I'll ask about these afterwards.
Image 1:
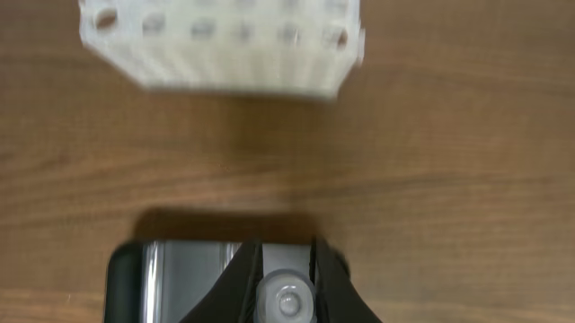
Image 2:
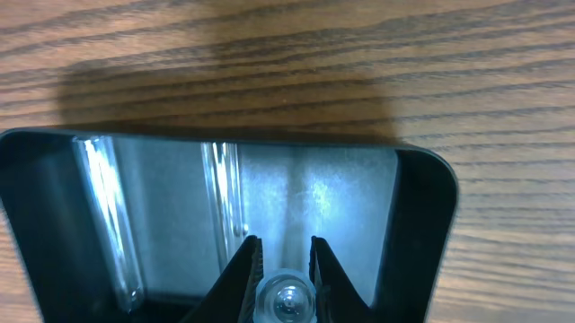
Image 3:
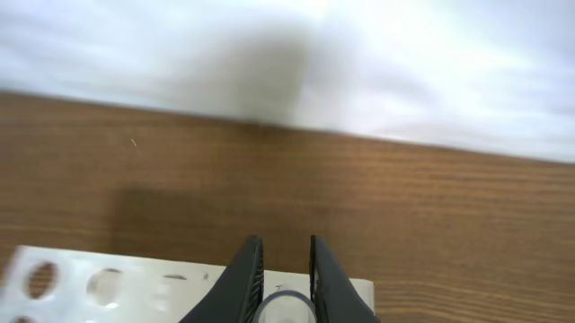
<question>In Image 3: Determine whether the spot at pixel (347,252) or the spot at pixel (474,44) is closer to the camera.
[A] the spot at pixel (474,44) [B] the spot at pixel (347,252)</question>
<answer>A</answer>
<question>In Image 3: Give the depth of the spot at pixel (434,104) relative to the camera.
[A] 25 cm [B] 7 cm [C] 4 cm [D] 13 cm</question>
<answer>A</answer>
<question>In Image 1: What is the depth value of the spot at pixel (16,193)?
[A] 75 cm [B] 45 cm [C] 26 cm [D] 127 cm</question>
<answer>C</answer>
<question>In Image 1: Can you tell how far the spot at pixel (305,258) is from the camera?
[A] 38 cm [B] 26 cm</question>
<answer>B</answer>
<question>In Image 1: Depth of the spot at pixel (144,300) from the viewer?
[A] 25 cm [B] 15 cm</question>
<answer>A</answer>
